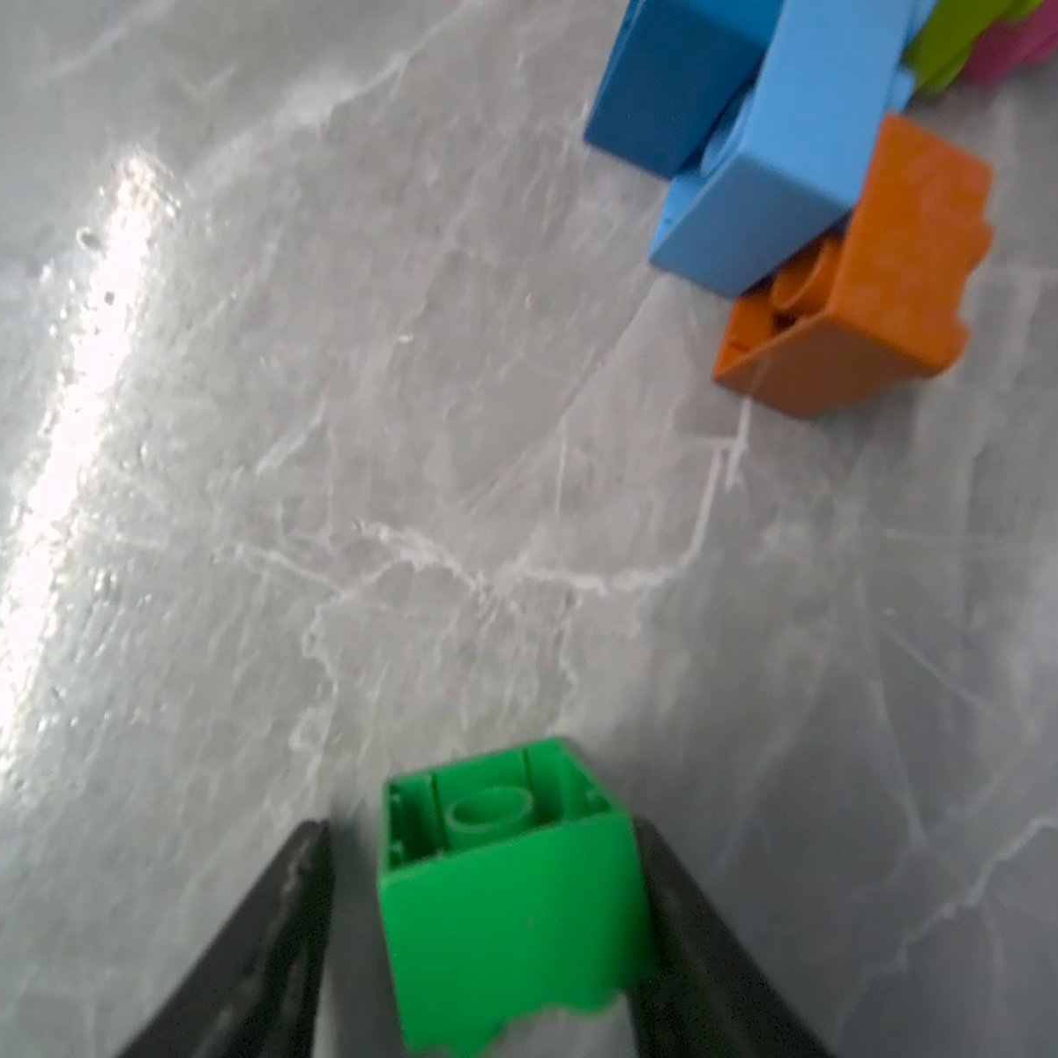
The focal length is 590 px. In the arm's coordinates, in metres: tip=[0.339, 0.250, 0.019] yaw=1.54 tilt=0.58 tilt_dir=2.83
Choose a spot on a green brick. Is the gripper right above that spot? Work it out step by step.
Green brick: at (509, 916)
Going straight down, the gripper lands at: (460, 852)
Error right in the image ≈ 0.000 m
Error up in the image ≈ 0.006 m, after correcting for the viewing angle (in raw pixels, the point is below the landing spot)
Image right, in the arm's axes = (cos(yaw), sin(yaw)) = (cos(1.54), sin(1.54)) = (0.031, 1.000)
Image up, in the arm's axes = (-sin(yaw), cos(yaw)) = (-1.000, 0.031)
Move = error right * image right + error up * image up = 0.000 * (0.031, 1.000) + 0.006 * (-1.000, 0.031) = (-0.006, 0.000) m
Target = tip + move = (0.339, 0.250) + (-0.006, 0.000) = (0.333, 0.250) m
Distance to move = sqrt((-0.006)^2 + 0.000^2) = 0.006 m
Lined up (within 0.02 m)? 0.006 < 0.02, so yes
